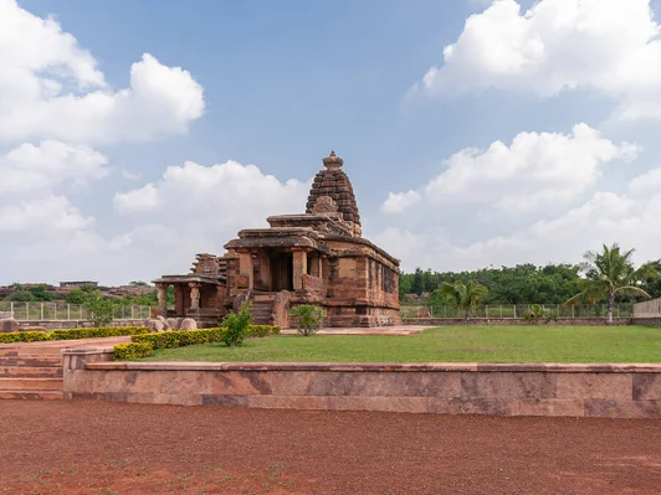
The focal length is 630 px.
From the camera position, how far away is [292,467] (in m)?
6.52

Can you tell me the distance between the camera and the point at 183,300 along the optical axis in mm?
35732

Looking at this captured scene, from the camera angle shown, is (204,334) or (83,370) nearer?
(83,370)

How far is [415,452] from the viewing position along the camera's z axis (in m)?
7.09

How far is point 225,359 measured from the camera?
37.2ft

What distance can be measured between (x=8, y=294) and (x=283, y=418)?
7852 cm

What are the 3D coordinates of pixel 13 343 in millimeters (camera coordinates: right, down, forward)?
(-8490, 2560, 16837)

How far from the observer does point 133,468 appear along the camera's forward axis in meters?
6.46

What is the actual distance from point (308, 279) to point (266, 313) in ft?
9.91

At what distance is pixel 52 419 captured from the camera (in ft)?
29.6

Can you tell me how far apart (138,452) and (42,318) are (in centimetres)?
3271

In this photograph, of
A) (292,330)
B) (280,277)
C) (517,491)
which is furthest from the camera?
(280,277)

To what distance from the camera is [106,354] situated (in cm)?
1099

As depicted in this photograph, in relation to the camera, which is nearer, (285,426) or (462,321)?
(285,426)

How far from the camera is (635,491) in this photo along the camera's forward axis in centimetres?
580

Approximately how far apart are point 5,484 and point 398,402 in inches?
209

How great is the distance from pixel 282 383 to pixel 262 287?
1967cm

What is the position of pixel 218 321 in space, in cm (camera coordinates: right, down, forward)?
(-549, 364, 3086)

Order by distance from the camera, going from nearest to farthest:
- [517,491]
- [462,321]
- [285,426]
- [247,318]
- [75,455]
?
[517,491] → [75,455] → [285,426] → [247,318] → [462,321]

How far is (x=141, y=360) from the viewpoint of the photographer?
11251 mm

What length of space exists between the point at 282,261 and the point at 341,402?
21560 millimetres

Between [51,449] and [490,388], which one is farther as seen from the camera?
[490,388]

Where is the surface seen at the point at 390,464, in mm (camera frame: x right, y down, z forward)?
(625, 2258, 6591)
